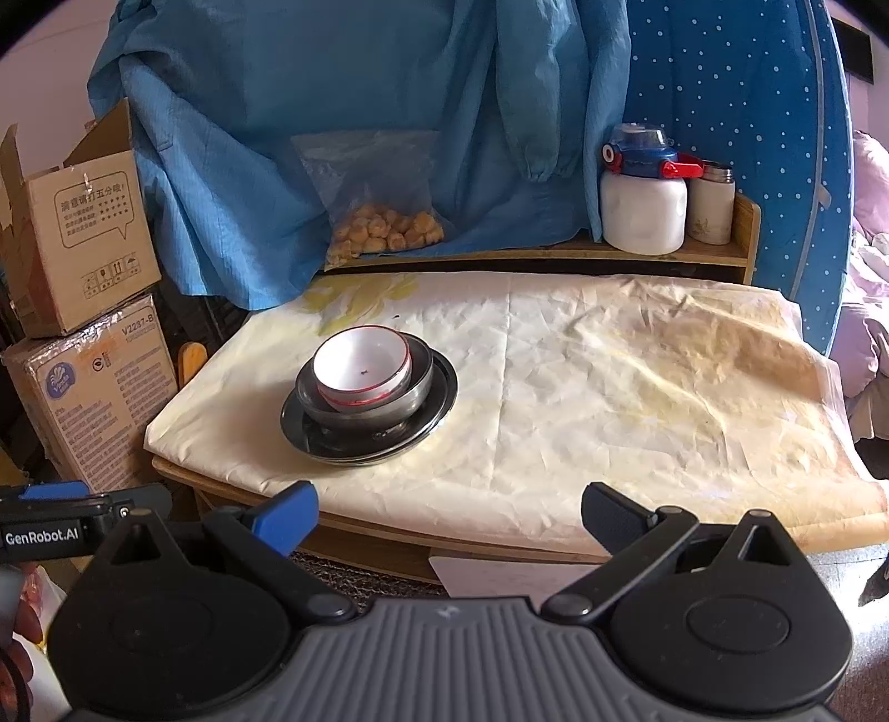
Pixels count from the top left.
**Question:** Estimate the white red-rimmed bowl @ (362, 364)'s real width, not how big it looks in the image. Answer in millimetres.
**Answer:** 84

**Question:** The steel bowl @ (390, 415) and the white bottle @ (711, 194): distance (millimetres)?
**Answer:** 481

**Question:** Given the blue cloth @ (520, 89) and the steel bowl @ (390, 415), return the one farther from the camera.
**Answer:** blue cloth

